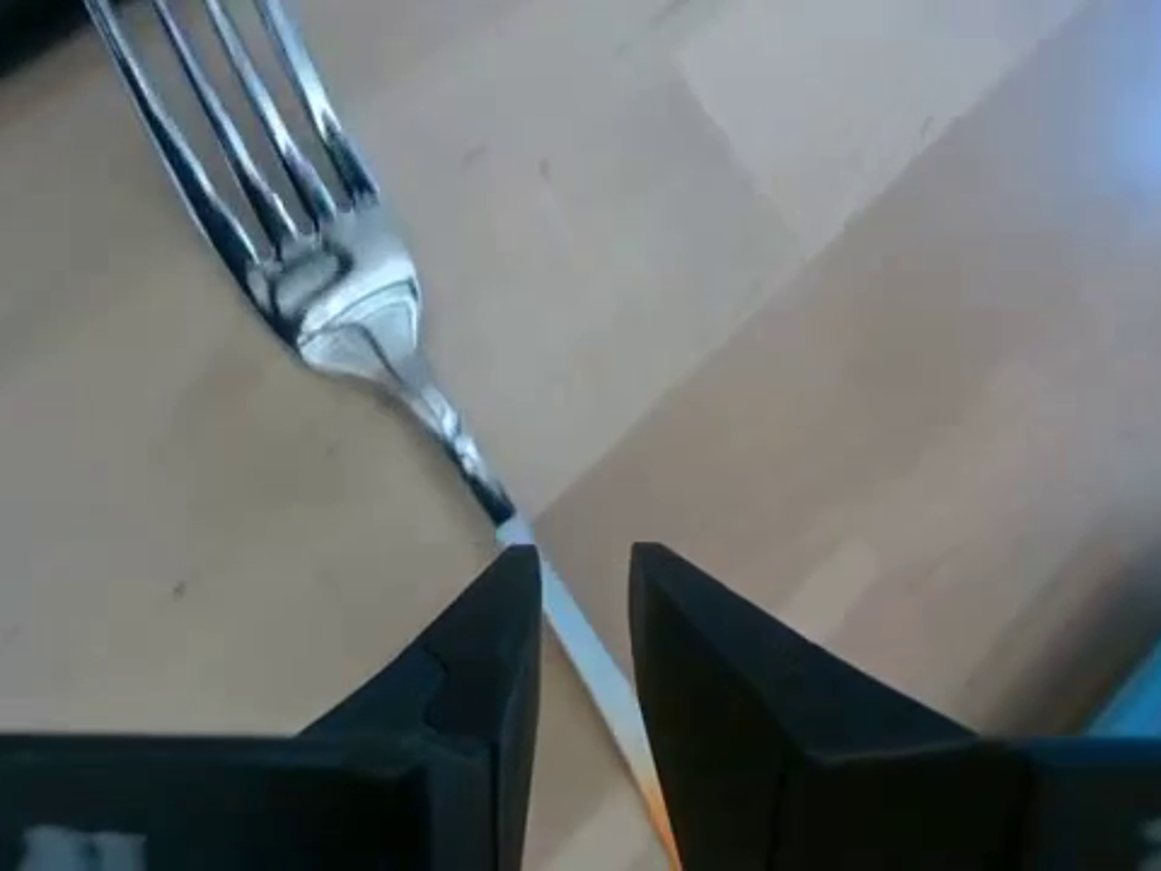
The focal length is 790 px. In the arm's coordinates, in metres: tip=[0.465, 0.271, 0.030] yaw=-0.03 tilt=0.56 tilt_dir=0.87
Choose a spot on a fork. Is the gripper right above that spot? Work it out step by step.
Fork: at (356, 318)
Spot straight below the gripper: (507, 568)
Error right in the image ≈ -0.027 m
Error up in the image ≈ 0.040 m
Image right, in the arm's axes = (cos(yaw), sin(yaw)) = (cos(-0.03), sin(-0.03)) = (1.000, -0.030)
Image up, in the arm's axes = (-sin(yaw), cos(yaw)) = (0.030, 1.000)
Move = error right × image right + error up × image up = -0.027 × (1.000, -0.030) + 0.040 × (0.030, 1.000) = (-0.026, 0.041) m
Target = tip + move = (0.465, 0.271) + (-0.026, 0.041) = (0.439, 0.312) m
Length of the move = √((-0.026)² + 0.041²) = 0.049 m
Lined up (within 0.02 m)? 0.049 ≥ 0.02, so no
